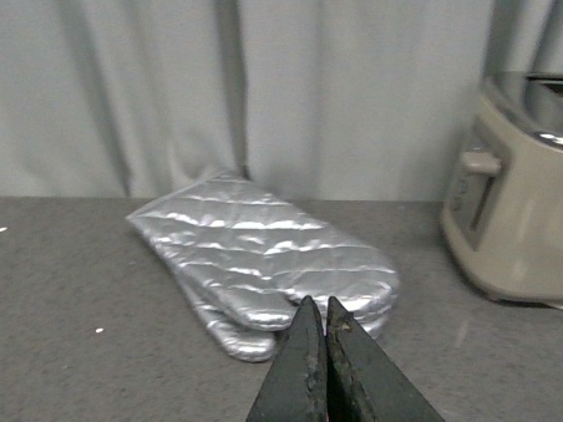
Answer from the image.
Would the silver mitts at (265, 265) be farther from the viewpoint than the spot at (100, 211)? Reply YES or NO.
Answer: NO.
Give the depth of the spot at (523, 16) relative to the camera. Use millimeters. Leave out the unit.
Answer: 515
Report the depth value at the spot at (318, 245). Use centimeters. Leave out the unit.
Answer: 48.8
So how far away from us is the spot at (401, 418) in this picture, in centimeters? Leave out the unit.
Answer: 6.6
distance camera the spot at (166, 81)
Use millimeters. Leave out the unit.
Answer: 525
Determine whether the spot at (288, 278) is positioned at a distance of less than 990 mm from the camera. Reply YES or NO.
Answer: YES.
